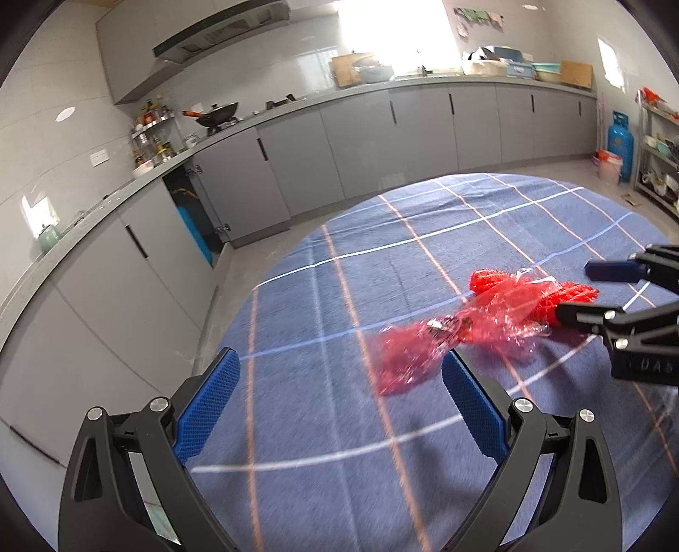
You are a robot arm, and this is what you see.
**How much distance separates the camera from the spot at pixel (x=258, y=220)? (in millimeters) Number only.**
1662

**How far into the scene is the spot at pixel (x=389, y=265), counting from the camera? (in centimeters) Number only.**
24.6

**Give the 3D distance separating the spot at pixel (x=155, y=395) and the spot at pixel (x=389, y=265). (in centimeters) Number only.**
86.6

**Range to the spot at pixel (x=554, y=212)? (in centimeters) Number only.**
23.8

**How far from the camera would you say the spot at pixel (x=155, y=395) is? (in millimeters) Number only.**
645

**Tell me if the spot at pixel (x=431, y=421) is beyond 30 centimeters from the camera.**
no

